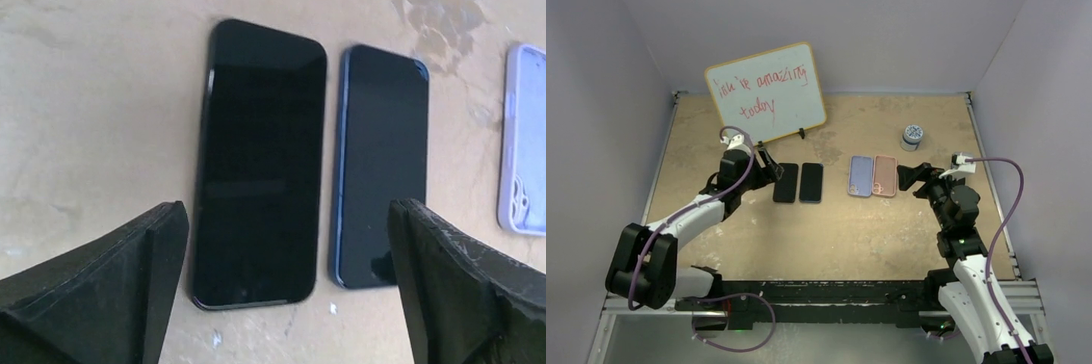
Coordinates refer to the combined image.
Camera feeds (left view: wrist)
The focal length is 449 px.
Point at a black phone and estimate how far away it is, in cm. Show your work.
Pixel: (259, 162)
Endpoints: (251, 306), (267, 27)
Apparent span = sqrt((267 - 251)^2 + (306 - 27)^2) = 279 px
Actual span: about 14.7 cm
Distance = focal length * actual span / apparent span = 449 * 14.7 / 279 = 23.7 cm
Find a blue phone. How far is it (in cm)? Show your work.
Pixel: (382, 165)
Endpoints: (373, 287), (388, 52)
Apparent span = sqrt((388 - 373)^2 + (287 - 52)^2) = 235 px
Actual span: about 14.5 cm
Distance = focal length * actual span / apparent span = 449 * 14.5 / 235 = 27.7 cm
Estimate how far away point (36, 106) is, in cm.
18.9
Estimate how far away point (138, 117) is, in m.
0.211
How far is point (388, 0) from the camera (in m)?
0.297
